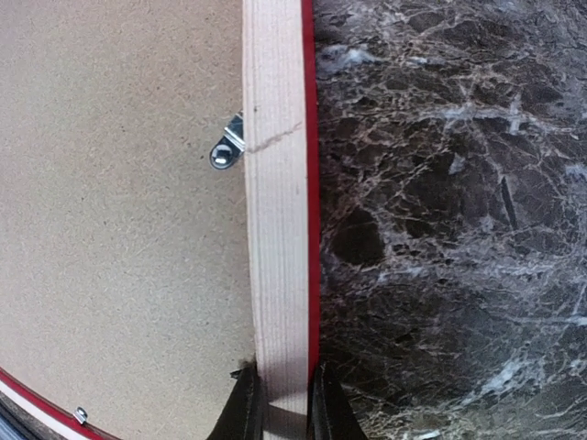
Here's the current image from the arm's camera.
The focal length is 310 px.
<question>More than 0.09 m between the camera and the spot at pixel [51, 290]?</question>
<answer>Yes</answer>
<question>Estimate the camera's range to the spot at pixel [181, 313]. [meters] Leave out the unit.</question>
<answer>0.104</answer>
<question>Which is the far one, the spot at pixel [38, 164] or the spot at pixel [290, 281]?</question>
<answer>spot at pixel [38, 164]</answer>
